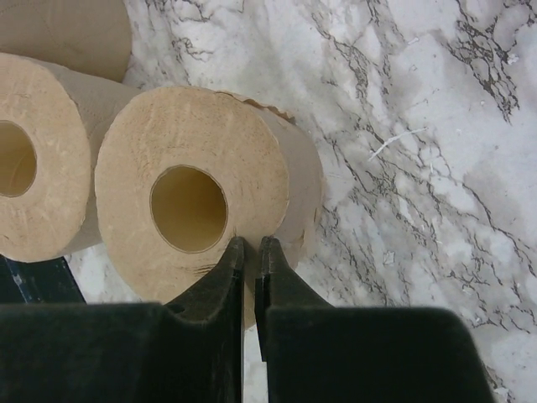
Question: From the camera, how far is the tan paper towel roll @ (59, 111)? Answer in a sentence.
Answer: It's 162 mm away.

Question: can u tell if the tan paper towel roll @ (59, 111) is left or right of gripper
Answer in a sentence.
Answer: Pretty sure it's left.

